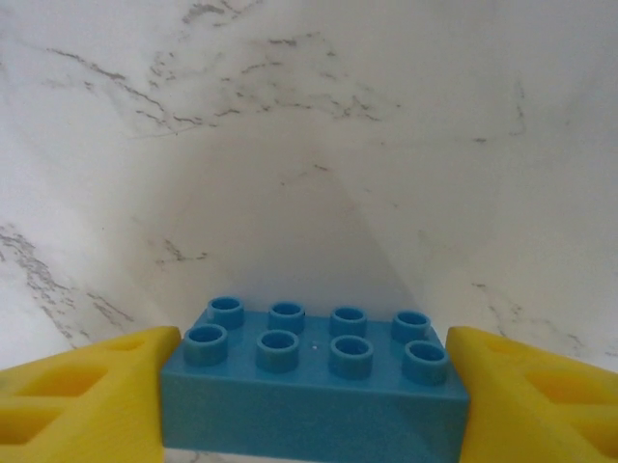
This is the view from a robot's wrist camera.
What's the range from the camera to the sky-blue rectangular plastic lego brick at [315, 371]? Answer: 8.1 cm
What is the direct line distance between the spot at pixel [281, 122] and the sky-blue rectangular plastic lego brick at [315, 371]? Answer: 5.9 cm
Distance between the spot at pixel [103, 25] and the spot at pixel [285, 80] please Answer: 4.6 cm
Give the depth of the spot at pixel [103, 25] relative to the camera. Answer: 9.1 cm
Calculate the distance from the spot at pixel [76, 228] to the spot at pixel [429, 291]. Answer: 9.9 cm
